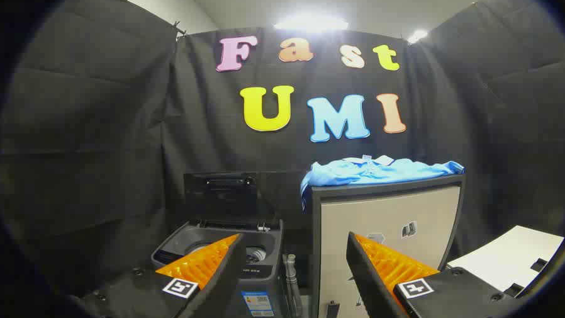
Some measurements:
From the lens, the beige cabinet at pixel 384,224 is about 38.3 centimeters away.
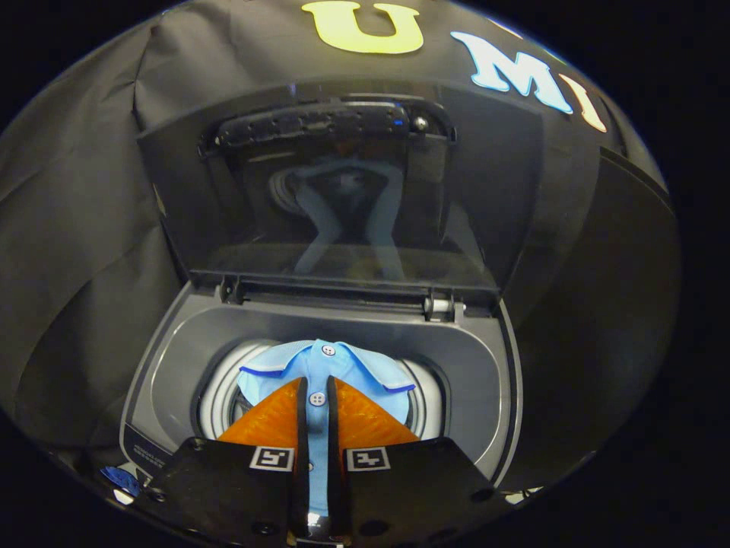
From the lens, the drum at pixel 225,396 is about 20.5 centimeters away.
